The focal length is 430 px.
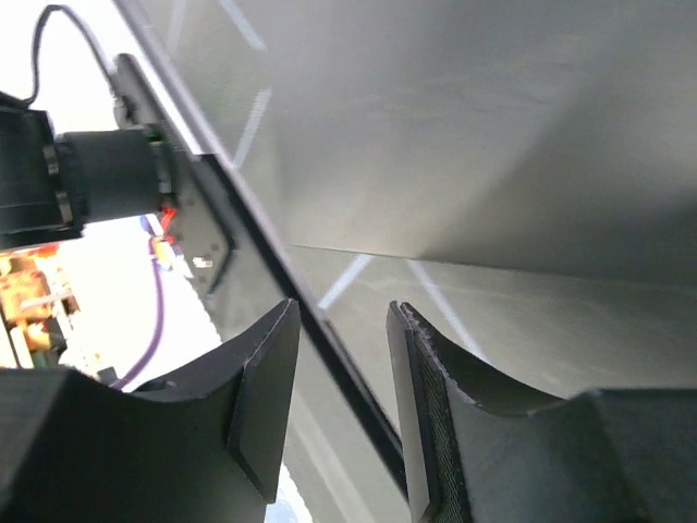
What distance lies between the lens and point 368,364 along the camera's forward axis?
0.214 m

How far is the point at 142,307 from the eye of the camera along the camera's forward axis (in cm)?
47.6

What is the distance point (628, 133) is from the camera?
11.1 cm

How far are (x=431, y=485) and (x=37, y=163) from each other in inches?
10.53

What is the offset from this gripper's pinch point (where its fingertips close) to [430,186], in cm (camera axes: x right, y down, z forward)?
(3.3, -4.6, 1.2)

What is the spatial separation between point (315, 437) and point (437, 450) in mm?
202

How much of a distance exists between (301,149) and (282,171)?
0.84 inches

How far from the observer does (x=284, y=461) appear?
30.5 centimetres

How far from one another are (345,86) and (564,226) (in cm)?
10.6

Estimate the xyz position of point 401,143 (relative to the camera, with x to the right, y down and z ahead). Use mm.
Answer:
(20, -46, 166)

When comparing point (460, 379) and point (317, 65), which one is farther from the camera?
point (317, 65)

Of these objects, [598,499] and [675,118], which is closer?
[598,499]

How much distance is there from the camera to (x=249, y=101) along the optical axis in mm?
235

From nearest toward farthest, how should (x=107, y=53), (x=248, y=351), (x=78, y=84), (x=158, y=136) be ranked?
(x=248, y=351) → (x=158, y=136) → (x=107, y=53) → (x=78, y=84)

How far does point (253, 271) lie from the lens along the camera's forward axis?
0.270 m

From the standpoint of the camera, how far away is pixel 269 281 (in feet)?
0.853

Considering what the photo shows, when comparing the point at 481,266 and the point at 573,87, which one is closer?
the point at 573,87

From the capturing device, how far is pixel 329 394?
24.2cm

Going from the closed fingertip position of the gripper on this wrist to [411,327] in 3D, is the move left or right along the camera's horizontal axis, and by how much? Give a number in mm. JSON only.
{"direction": "right", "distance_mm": 20}

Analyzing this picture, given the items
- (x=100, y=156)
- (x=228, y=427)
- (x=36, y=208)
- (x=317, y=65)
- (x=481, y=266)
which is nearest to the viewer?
(x=228, y=427)

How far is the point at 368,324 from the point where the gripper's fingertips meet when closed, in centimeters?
6.0

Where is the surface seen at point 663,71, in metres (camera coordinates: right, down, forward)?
(0.076, -0.046, 0.103)

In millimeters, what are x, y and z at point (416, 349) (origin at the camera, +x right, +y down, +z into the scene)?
(16, 22, 106)

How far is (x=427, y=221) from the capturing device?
166 millimetres

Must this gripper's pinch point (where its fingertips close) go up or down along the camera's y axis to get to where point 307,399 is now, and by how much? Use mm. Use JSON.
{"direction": "down", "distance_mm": 66}

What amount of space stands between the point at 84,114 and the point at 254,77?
351 millimetres

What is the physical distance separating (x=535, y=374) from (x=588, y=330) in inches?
1.04
